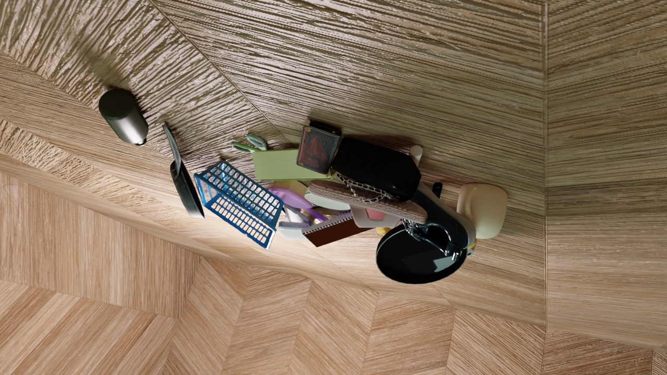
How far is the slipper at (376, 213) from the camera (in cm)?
118.2
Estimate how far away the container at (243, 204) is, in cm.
138.3
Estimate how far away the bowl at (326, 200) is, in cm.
116.7
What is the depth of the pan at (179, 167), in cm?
124.4
